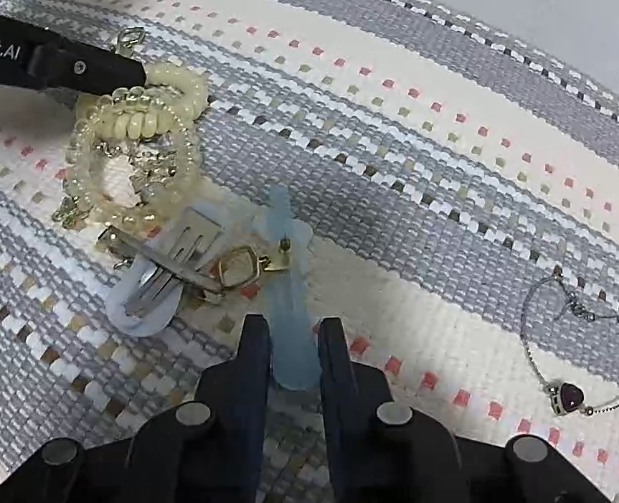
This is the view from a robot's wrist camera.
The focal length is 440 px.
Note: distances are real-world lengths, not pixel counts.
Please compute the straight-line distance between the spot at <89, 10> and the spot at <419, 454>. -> Measured in 3D, the distance from the spot at <89, 10> to the spot at <419, 454> is 27.2 centimeters.
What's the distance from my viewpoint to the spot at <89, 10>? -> The spot at <89, 10> is at a depth of 21.0 centimeters.
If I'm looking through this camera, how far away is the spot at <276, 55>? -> The spot at <276, 55> appears at a camera distance of 20.1 centimeters.
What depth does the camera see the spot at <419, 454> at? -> The camera depth at the spot at <419, 454> is 6.9 centimeters.
